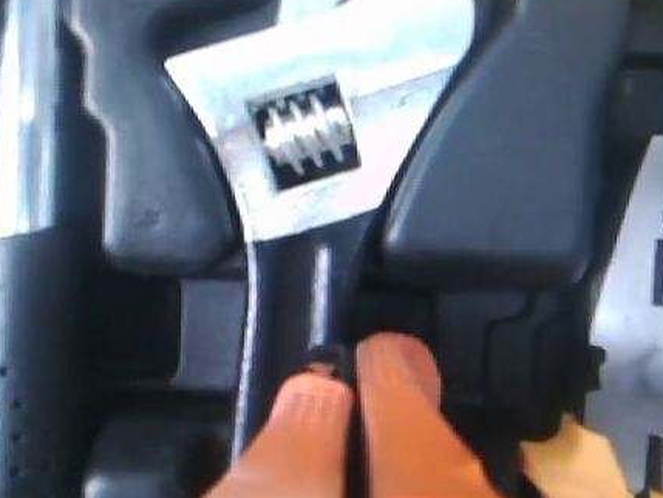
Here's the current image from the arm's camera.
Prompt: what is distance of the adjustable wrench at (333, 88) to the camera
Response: Approximately 129 millimeters.

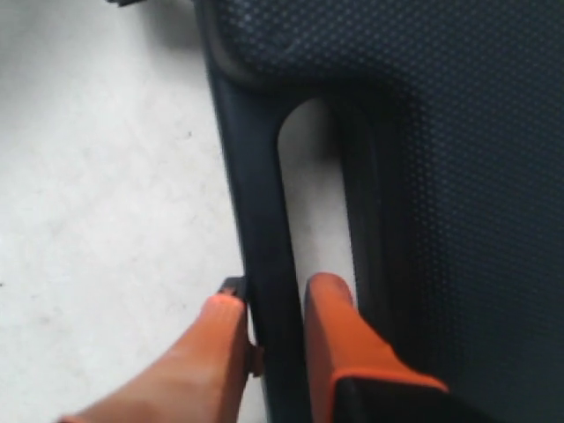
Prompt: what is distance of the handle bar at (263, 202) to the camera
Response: Approximately 103 millimeters.

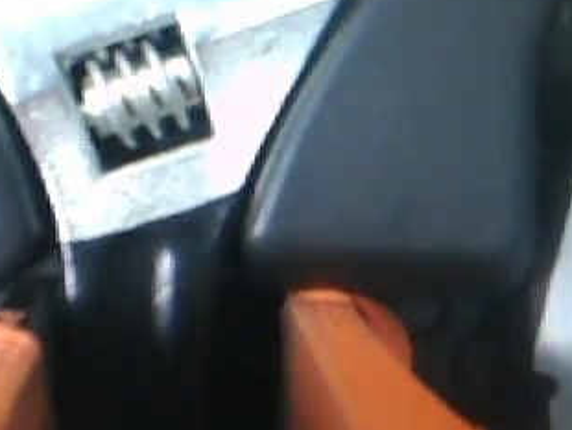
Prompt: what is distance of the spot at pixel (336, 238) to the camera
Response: Approximately 116 millimeters.

